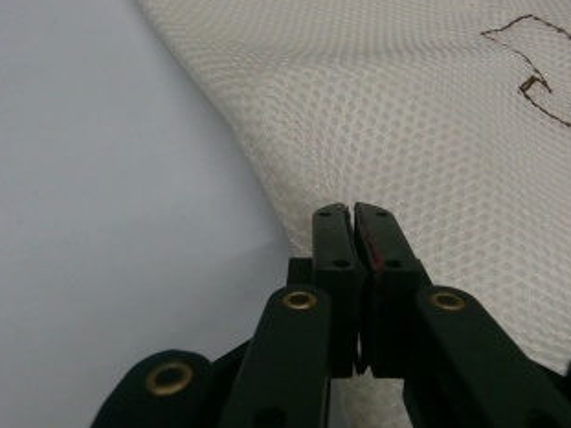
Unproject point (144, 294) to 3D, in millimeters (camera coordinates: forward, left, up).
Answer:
(122, 42, -24)

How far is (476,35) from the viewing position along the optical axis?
19.2 cm

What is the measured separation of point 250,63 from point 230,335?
3.99 inches

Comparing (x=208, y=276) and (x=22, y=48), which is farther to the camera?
(x=22, y=48)

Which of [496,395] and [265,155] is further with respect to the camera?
[265,155]

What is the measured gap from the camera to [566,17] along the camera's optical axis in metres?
0.204

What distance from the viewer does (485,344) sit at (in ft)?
0.192

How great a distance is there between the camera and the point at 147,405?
0.178 ft

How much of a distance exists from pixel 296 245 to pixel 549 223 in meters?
0.103

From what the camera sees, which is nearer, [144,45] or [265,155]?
[265,155]

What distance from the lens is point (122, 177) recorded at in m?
0.144

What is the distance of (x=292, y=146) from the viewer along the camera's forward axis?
13.3 cm

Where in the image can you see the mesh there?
[357,158]

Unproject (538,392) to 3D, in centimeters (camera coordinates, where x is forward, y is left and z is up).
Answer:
(4.9, -3.3, -2.3)

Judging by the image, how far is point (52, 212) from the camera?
0.136 meters

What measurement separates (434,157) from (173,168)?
0.317 ft

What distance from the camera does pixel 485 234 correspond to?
0.132 metres

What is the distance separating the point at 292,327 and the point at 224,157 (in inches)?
3.80
